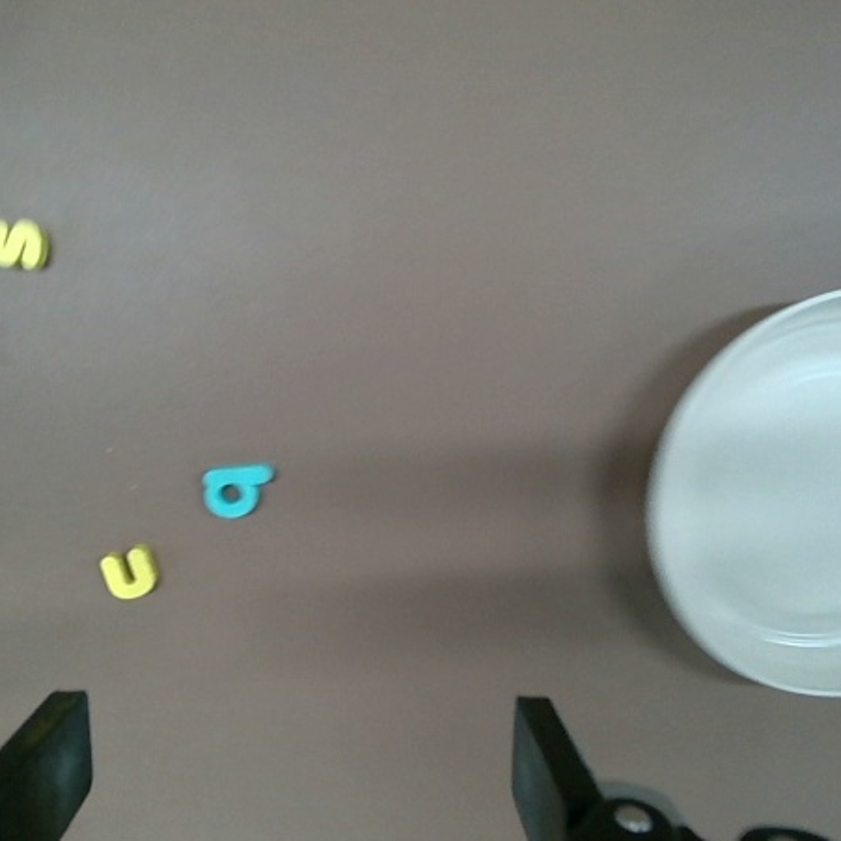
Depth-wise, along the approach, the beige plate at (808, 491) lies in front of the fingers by 19cm.
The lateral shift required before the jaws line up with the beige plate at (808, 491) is 24cm right.
